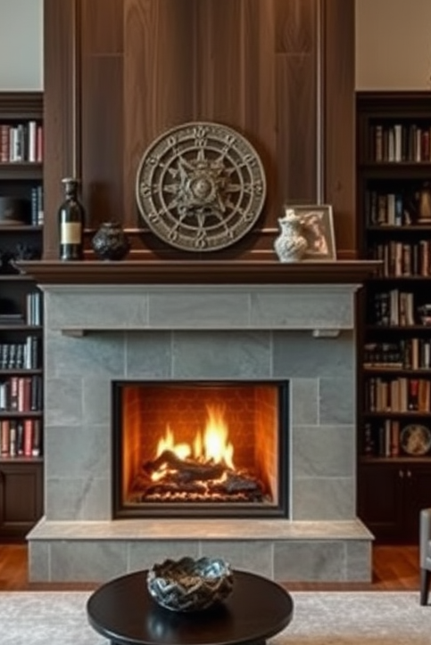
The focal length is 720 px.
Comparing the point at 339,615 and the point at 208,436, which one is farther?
the point at 208,436

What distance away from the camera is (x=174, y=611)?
104 inches

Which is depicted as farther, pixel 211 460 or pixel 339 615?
pixel 211 460

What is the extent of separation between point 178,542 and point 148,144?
7.42 ft

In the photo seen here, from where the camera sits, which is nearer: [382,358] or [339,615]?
[339,615]

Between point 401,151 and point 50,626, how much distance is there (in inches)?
138

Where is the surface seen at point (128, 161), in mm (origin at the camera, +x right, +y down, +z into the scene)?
(-504, -934, 4160)

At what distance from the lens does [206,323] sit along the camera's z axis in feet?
13.4

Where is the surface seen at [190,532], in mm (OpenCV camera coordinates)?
(-143, 1183, 4069)

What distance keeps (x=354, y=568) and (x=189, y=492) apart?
1063mm

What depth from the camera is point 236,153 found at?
163 inches

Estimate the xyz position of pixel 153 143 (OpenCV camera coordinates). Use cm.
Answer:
(-36, -103, 414)

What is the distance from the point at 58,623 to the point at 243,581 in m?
1.11

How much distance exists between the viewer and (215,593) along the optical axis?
2.64 meters

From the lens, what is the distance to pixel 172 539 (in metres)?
4.01

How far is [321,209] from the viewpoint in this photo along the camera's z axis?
163 inches

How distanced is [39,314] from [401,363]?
243 cm

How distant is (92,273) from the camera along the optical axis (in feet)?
13.1

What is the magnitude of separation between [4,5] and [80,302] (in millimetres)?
2366

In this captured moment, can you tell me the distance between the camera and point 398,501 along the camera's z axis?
4764 millimetres

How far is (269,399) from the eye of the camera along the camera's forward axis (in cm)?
449
